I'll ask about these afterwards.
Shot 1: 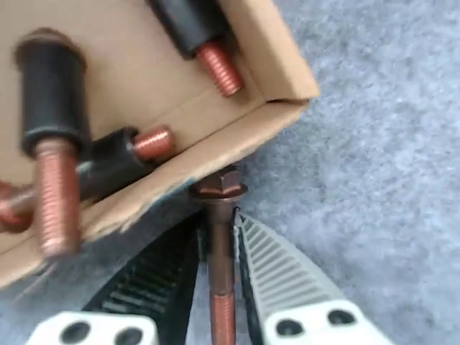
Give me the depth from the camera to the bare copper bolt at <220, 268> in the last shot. It's 116 millimetres away.
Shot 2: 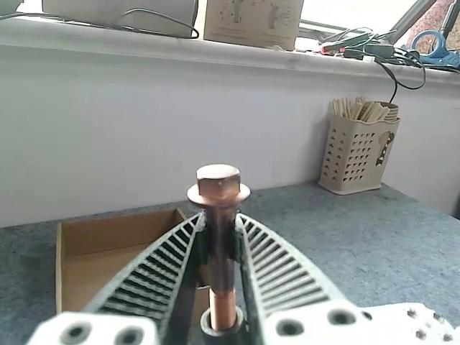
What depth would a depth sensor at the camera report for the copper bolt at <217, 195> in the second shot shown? Around 117 millimetres.
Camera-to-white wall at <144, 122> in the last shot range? 487 millimetres from the camera.
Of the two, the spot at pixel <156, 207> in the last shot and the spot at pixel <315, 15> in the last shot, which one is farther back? The spot at pixel <315, 15> in the last shot lies farther out.
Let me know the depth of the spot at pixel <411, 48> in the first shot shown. I'd say 113 millimetres.
